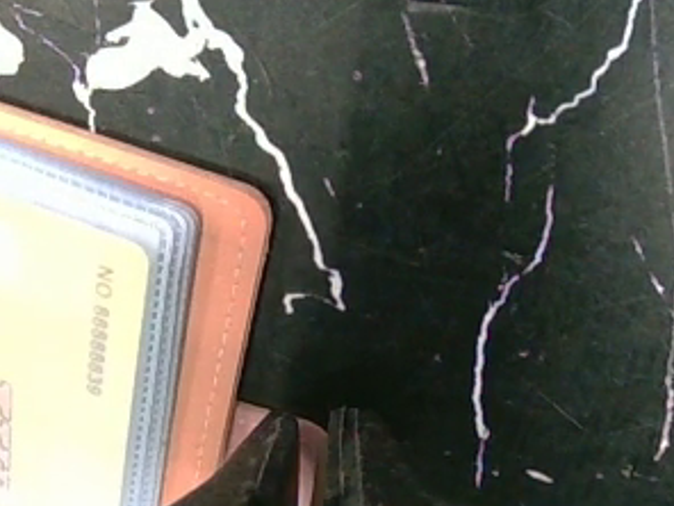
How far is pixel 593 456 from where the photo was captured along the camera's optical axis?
0.14m

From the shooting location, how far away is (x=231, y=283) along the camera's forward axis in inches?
5.59

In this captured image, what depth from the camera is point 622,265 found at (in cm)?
12.5

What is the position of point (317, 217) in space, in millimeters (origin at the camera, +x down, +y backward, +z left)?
(-5, -135, 3)

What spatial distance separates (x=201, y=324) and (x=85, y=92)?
40 millimetres

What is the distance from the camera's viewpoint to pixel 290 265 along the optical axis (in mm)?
140

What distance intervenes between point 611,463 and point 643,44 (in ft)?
0.21

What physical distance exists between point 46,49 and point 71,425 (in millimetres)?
63

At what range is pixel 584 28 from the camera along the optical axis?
0.11 meters

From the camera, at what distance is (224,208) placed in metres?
0.14

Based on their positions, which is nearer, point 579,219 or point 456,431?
point 579,219

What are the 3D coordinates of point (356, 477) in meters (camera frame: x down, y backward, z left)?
(0.027, -0.108, -0.002)

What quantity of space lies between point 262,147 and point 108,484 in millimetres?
69

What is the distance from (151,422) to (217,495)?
0.05m

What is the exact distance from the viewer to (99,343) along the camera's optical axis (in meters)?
0.15

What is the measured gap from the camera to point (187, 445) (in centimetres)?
15.3

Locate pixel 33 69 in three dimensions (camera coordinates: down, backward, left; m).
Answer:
(-0.027, -0.137, 0.045)

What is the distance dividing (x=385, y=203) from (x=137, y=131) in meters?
0.04

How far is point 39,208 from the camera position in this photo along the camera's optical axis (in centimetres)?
13.9
